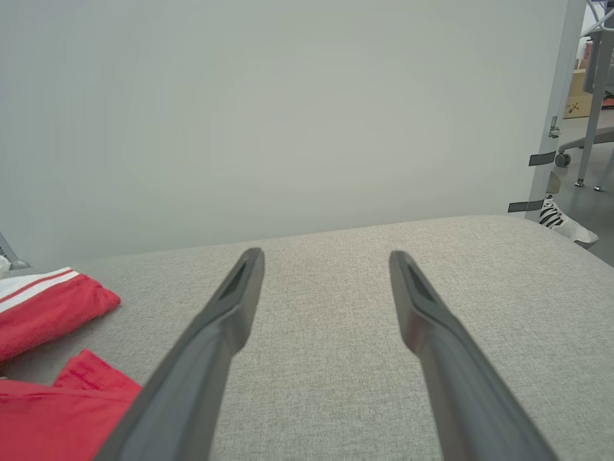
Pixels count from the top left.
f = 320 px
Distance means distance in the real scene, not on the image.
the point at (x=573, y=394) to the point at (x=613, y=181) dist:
1713 millimeters
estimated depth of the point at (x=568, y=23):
440 millimeters
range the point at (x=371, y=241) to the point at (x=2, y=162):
769 millimeters
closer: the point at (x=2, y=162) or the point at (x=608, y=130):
the point at (x=2, y=162)
